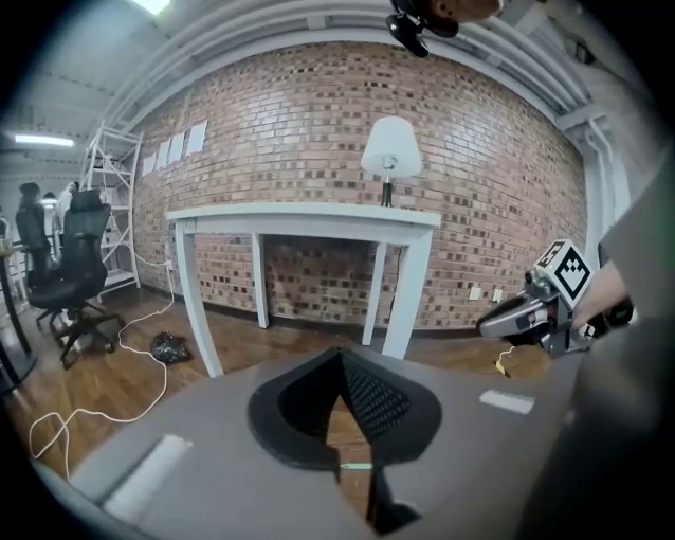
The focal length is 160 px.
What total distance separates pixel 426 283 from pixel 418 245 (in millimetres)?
749

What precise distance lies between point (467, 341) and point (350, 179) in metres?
1.434

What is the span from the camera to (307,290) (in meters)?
1.027

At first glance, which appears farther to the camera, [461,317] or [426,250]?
[461,317]

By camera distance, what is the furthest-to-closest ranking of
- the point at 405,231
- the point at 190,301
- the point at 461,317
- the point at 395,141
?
the point at 461,317, the point at 190,301, the point at 395,141, the point at 405,231

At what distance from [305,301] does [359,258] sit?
17.91 inches

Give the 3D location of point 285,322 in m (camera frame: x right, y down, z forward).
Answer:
(-0.377, 0.380, 1.085)

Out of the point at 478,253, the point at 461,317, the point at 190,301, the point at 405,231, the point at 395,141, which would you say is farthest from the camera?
the point at 461,317

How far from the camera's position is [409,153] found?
39.6 cm

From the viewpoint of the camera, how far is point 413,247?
0.342m

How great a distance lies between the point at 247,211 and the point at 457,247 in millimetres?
1139

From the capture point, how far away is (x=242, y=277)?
3.423ft

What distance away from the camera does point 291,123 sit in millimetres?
783

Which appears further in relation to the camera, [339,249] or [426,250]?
[339,249]

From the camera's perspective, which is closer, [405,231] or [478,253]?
[405,231]

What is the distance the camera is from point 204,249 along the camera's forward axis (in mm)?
1019

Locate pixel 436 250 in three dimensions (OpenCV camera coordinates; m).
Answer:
(0.623, -0.122, 0.906)

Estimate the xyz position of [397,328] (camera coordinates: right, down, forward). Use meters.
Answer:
(0.157, 0.155, 0.390)

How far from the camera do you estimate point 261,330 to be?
1022 mm

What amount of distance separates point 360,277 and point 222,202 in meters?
1.095

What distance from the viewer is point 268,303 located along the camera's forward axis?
107.1cm

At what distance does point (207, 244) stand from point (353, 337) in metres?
1.294

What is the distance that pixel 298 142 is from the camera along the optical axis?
0.816 m
